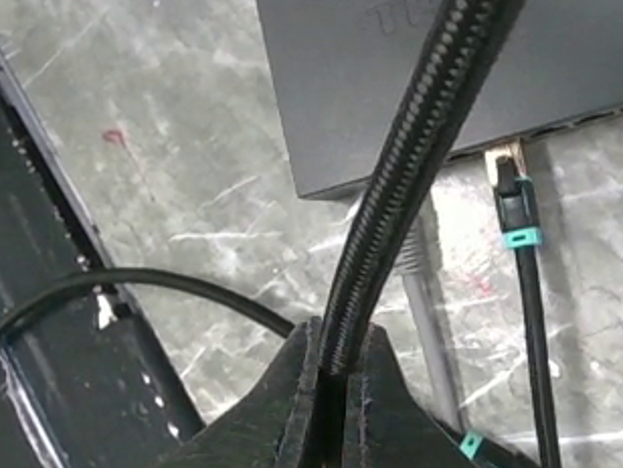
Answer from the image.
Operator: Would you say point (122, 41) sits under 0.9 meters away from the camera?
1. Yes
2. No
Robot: 1
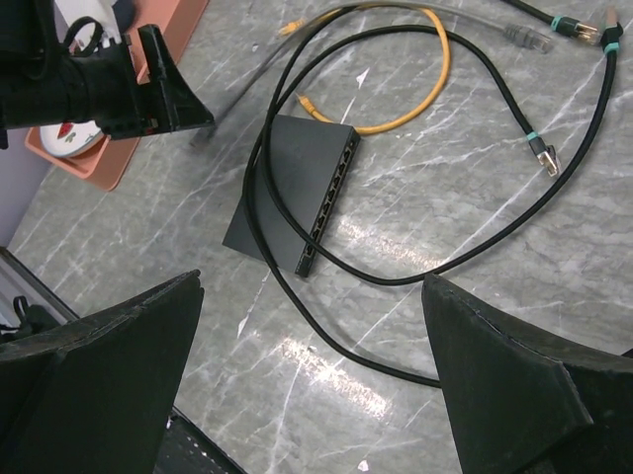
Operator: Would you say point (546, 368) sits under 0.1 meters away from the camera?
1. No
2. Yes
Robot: 2
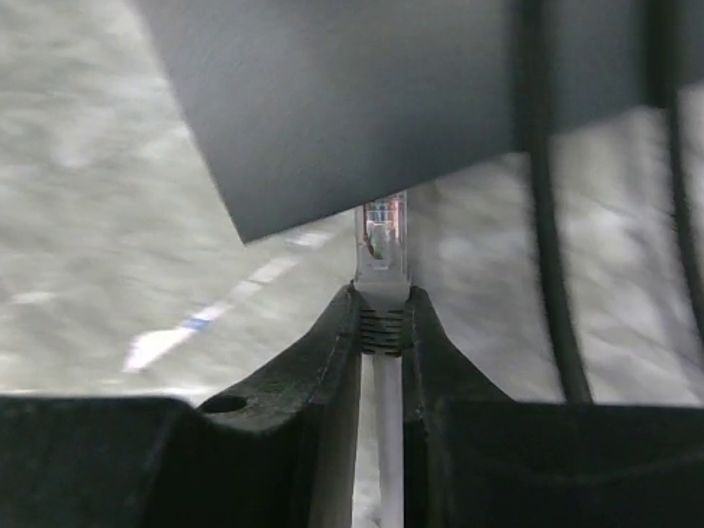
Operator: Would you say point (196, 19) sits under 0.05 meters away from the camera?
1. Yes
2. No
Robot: 2
